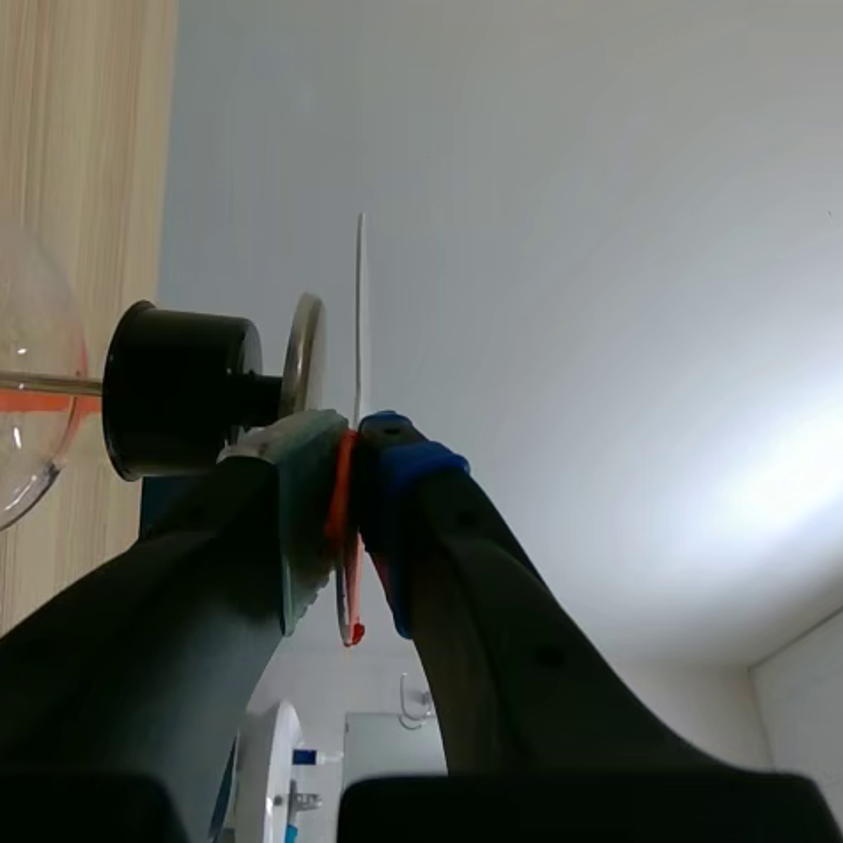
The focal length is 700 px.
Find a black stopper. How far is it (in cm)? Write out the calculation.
Location: (185, 417)
Edge pixels: (103, 392), (280, 392)
Size in pixels = 280 - 103 = 177 px
Real size ≈ 3.5 cm
Distance from the camera = focal length · real size / size in pixels = 700 · 3.5 / 177 = 13.8 cm
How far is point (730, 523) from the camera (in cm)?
188.8
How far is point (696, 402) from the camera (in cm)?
149.8
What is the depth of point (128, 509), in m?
0.499
